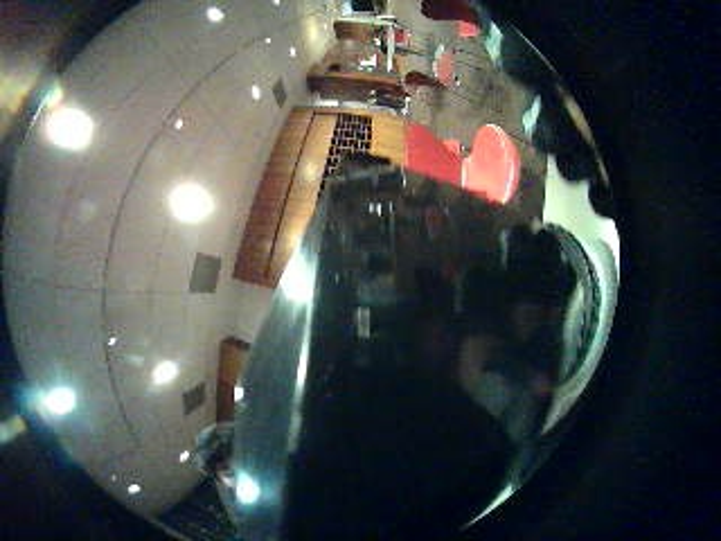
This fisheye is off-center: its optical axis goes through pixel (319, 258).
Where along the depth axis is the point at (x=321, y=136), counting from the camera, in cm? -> Approximately 251.7 cm.
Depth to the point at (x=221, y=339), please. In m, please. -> That's 2.606 m.
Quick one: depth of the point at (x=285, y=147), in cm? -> Approximately 262.4 cm.
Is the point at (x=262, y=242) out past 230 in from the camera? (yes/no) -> no
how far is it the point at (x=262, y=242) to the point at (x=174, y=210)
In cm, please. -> The distance is about 134.0 cm.
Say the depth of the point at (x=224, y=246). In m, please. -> It's roughly 2.362 m from the lens.
